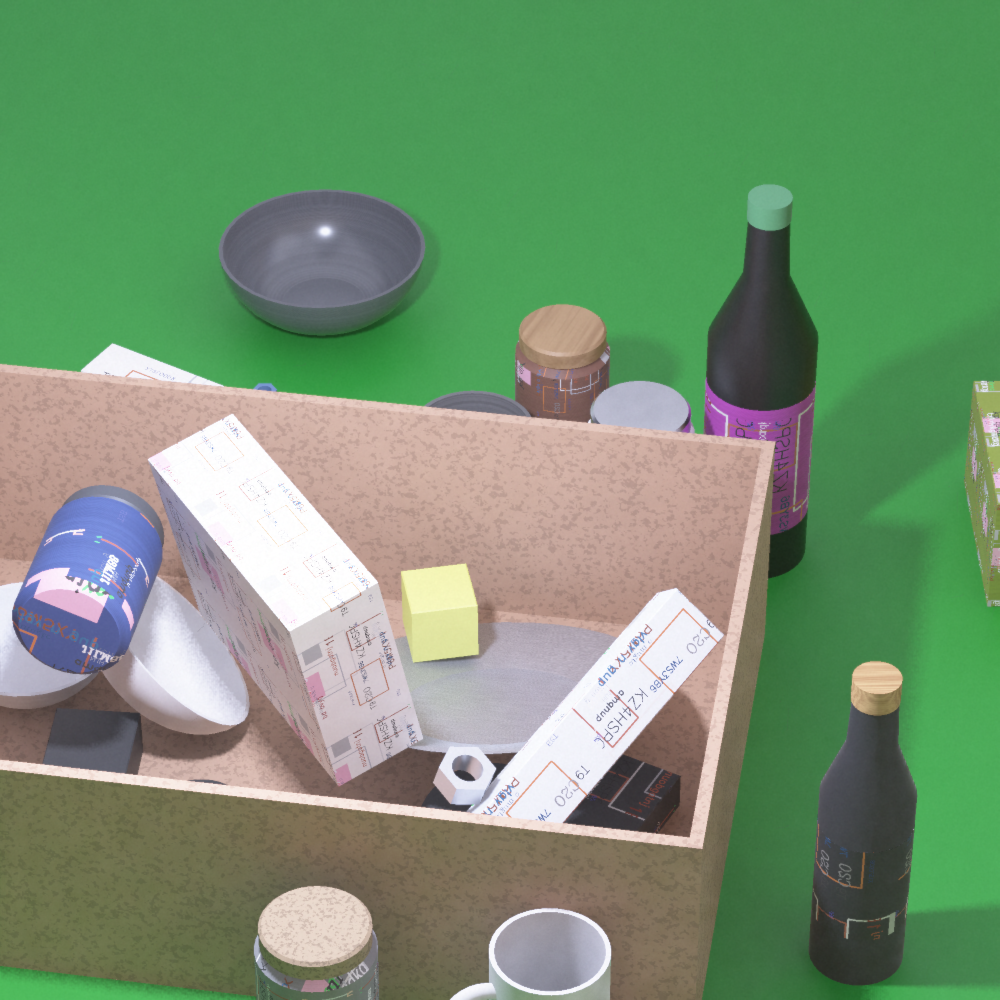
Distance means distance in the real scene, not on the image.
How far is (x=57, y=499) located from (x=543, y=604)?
34.8 centimetres

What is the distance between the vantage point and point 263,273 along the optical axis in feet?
10.20

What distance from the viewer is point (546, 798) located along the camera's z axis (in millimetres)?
2498

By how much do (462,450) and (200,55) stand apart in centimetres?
77.3

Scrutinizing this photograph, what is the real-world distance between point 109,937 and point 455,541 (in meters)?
0.42

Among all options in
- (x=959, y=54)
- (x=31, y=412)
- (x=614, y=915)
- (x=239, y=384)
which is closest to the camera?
(x=614, y=915)

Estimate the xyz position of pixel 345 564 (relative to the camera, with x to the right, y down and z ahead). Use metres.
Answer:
(-0.096, 0.040, 2.482)

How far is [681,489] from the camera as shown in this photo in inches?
106.78

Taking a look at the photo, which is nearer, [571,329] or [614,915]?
[614,915]

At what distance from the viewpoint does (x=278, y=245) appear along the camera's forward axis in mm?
3122

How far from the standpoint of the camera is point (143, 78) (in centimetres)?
335.0

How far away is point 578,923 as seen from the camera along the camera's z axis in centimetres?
242.1

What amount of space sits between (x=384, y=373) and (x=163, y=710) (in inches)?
18.78

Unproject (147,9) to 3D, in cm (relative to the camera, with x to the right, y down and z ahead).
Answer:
(-30.2, -42.0, 343.6)

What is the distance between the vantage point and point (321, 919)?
2.39 metres

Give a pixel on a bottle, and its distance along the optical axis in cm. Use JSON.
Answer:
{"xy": [768, 369], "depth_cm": 272.2}

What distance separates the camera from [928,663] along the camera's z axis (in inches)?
108.94

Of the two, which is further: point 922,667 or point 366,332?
point 366,332
